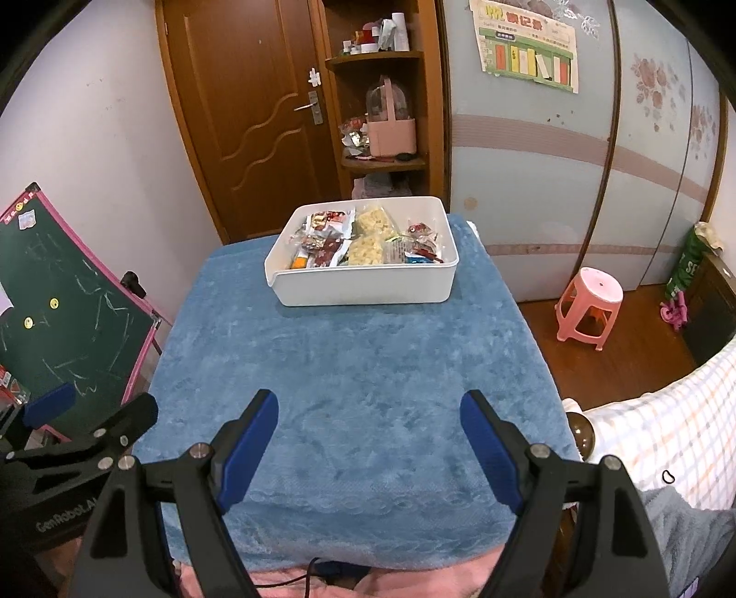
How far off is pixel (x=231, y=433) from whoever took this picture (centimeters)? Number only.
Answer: 8.2
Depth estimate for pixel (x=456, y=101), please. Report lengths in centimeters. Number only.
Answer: 64.7
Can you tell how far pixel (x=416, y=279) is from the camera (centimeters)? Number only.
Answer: 41.4
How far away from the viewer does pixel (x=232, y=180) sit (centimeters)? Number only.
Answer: 137.5
